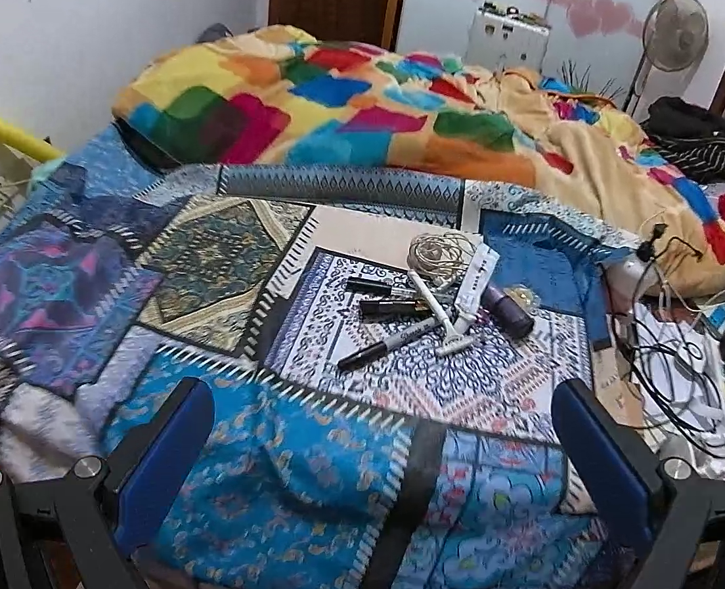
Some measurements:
distance camera the spot at pixel (507, 540)
In cm, please. Roughly is fine.

28

Tell me: the spot at pixel (117, 334) or the spot at pixel (174, 114), which is nearer the camera?

spot at pixel (117, 334)

Distance to the spot at pixel (558, 50) exceeds distance to the spot at pixel (644, 413) by how much? In cm, please. Roughly is fine.

125

I'm trying to figure out if the spot at pixel (229, 423) or the spot at pixel (552, 140) is closer to the camera. Which?

spot at pixel (229, 423)

need distance the spot at pixel (644, 413) to the spot at pixel (507, 540)
In cm, please. Roughly is fine.

27

